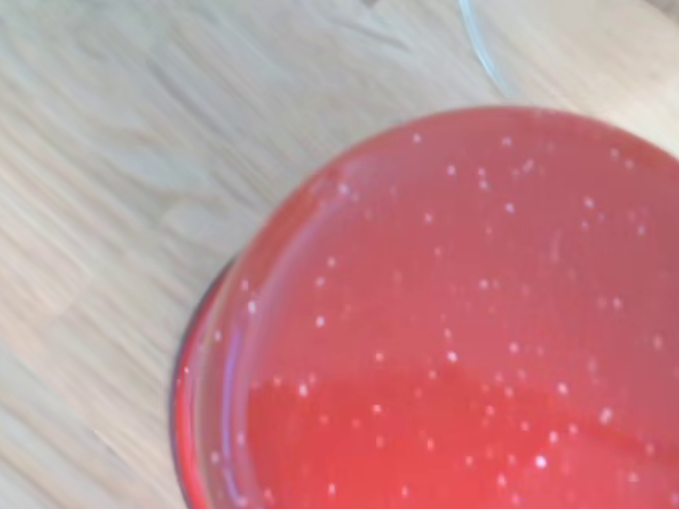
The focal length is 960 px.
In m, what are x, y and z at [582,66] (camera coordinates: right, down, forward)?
(0.051, -0.039, 0.206)

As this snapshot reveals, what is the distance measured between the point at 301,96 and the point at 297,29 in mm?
14

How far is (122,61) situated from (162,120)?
0.047 feet

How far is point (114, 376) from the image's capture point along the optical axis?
0.601ft

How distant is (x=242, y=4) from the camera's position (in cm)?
19.9

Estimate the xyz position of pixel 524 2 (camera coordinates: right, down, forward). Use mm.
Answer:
(39, -52, 206)

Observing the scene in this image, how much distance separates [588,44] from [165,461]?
12.2 centimetres

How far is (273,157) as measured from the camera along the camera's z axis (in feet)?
0.64

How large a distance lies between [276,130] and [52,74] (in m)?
0.04

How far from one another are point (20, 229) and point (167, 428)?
48 mm

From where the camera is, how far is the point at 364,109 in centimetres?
19.9

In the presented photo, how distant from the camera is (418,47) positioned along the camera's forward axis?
0.20 meters

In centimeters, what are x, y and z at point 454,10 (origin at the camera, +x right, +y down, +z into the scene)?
(2.4, -5.1, 20.6)

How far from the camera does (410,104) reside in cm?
20.1

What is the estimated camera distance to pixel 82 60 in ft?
0.63

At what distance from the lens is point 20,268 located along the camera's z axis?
18.4 cm

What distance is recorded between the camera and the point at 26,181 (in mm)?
187

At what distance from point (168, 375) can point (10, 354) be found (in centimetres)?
3.0
